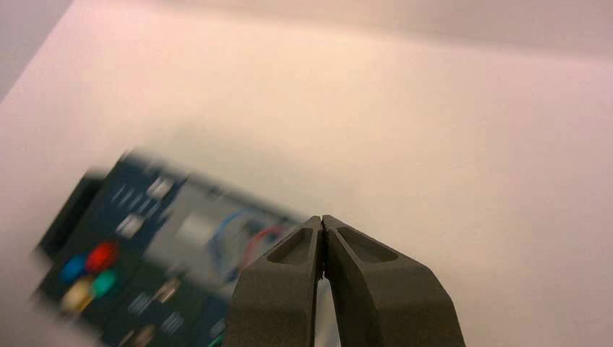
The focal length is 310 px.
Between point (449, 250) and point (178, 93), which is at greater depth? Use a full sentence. Comparing point (449, 250) with point (178, 93), the object at greater depth is point (178, 93).
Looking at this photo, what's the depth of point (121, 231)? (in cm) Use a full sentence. Point (121, 231) has a depth from the camera of 38.4 centimetres.
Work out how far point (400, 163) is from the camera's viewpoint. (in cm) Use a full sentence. The camera's distance to point (400, 163) comes out to 39.2 centimetres.
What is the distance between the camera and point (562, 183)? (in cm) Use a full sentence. Point (562, 183) appears at a camera distance of 35.6 centimetres.
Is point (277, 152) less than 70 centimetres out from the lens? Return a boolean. true
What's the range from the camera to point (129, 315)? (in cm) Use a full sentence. From where the picture was taken, point (129, 315) is about 34.7 centimetres away.
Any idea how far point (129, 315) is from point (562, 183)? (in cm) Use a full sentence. The vector from point (129, 315) to point (562, 183) has a length of 52.3 centimetres.
